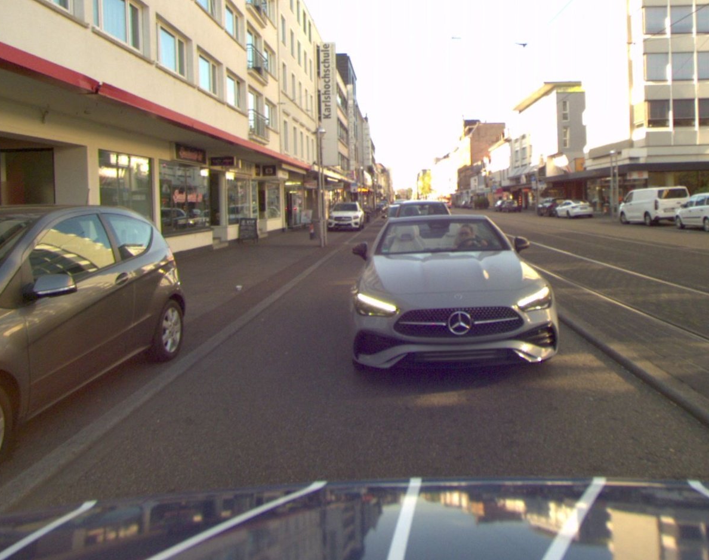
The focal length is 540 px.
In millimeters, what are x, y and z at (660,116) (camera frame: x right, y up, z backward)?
(23976, 12595, -38534)

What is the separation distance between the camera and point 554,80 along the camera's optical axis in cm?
5697

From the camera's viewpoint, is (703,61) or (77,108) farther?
(703,61)

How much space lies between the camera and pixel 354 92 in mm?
66904

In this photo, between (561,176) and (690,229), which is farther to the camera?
(561,176)

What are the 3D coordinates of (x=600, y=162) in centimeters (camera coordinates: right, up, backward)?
(2095, 979, -4286)

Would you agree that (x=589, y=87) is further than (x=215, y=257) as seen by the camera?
Yes

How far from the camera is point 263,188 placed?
26.6 metres

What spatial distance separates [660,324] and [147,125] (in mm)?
10393

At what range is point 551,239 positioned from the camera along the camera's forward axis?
1901cm

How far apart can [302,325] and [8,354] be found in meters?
4.58

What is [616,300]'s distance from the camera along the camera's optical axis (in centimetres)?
798

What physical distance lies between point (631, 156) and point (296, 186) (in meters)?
23.1

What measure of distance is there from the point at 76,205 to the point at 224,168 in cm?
726

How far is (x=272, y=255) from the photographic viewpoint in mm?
18259

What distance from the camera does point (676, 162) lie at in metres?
32.8

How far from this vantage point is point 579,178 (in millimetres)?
47019

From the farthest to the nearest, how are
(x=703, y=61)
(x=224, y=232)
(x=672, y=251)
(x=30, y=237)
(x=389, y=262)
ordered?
(x=703, y=61), (x=224, y=232), (x=672, y=251), (x=389, y=262), (x=30, y=237)

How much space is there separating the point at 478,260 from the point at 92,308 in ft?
12.9

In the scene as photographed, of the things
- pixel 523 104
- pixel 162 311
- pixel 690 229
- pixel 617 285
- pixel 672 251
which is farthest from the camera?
pixel 523 104

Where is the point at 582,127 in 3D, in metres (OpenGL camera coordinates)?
(24.20, 15.95, -53.29)

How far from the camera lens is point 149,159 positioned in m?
14.4

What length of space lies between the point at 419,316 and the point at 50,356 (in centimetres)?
254
